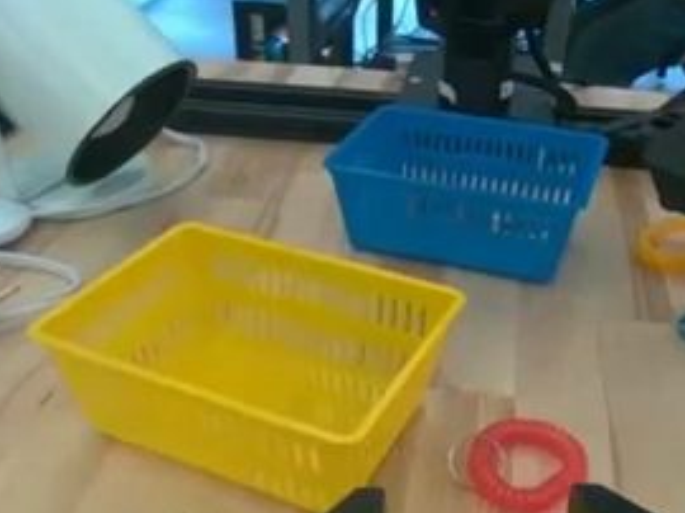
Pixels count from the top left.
Operator: Is the blue bin at pixel x=460, y=196 less than 7.5 in in width? Reply YES or NO.
Robot: YES
Operator: In the photo, is the blue bin at pixel x=460, y=196 right or left of the yellow bin at pixel x=244, y=349?
Robot: right
Operator: Using the blue bin at pixel x=460, y=196 as the origin, is the yellow bin at pixel x=244, y=349 up or down along the image's vertical axis?
Robot: down
